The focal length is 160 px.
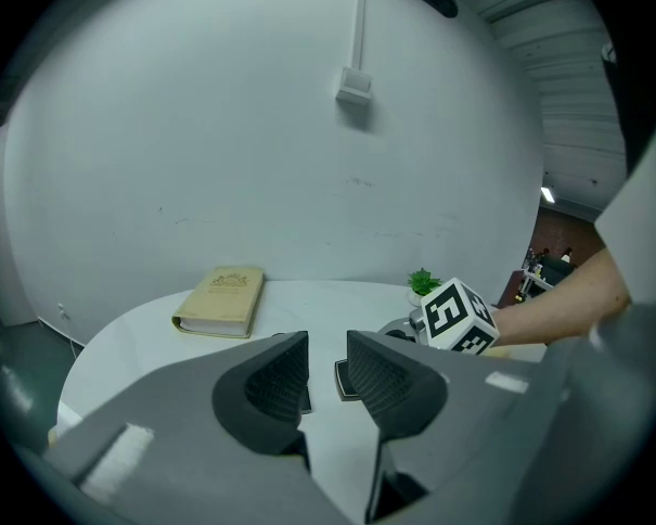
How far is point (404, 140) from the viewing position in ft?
1.34

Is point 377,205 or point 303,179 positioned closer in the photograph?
point 303,179

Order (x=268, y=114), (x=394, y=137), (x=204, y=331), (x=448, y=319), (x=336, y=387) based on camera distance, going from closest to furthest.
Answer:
(x=448, y=319), (x=336, y=387), (x=204, y=331), (x=268, y=114), (x=394, y=137)

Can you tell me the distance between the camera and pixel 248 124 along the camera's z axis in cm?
31.2

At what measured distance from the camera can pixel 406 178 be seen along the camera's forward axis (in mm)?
463

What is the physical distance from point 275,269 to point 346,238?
23.9 centimetres

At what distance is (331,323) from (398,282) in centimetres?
38.5

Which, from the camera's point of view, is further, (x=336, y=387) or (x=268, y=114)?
(x=268, y=114)

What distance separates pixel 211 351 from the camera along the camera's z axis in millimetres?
247

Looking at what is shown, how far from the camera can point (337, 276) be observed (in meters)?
0.55

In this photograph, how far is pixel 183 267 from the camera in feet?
1.37

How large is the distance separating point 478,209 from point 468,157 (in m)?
0.26

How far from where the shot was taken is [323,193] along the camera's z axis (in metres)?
0.43

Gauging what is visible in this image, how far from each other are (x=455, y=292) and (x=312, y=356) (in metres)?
0.25

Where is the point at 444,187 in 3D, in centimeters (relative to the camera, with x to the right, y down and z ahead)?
(44.0, -28.3, 50.4)

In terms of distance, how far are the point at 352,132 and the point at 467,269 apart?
2.887ft

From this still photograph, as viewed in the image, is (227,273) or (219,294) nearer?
(219,294)

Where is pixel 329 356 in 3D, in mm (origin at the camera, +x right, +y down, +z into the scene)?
(2, 176, 283)

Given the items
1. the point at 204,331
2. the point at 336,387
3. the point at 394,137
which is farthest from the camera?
the point at 394,137

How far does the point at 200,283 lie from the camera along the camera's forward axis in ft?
1.17

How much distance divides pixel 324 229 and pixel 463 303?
1.288 feet

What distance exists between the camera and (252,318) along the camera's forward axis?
1.134 ft

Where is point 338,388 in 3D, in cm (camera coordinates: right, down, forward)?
(1.6, 19.4, 21.6)
